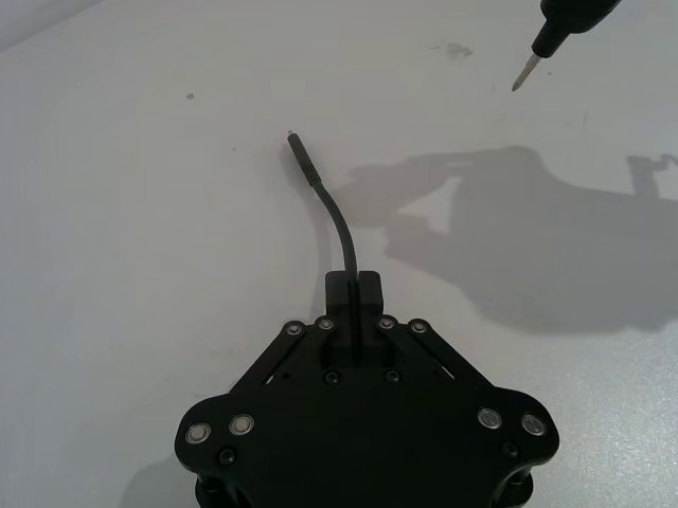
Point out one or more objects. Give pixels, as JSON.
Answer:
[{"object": "data cable", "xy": [336, 216]}]

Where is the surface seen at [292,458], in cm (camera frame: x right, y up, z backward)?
(-0.9, -4.2, -8.6)

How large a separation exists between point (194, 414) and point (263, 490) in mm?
26

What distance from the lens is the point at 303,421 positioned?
9.3 cm

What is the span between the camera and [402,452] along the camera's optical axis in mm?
88

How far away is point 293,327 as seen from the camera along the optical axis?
0.473 ft

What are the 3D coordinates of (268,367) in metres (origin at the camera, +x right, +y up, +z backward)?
(-0.021, -0.034, -0.126)

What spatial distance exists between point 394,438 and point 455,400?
19 mm

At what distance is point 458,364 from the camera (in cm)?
12.6

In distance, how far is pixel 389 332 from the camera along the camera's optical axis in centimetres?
14.0

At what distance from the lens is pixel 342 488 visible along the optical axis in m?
0.082

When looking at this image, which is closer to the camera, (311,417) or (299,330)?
(311,417)

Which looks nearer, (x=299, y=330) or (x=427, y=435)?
(x=427, y=435)

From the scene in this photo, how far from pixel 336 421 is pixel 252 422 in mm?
19

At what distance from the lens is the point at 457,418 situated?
0.094 metres

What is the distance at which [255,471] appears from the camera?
8.4 centimetres
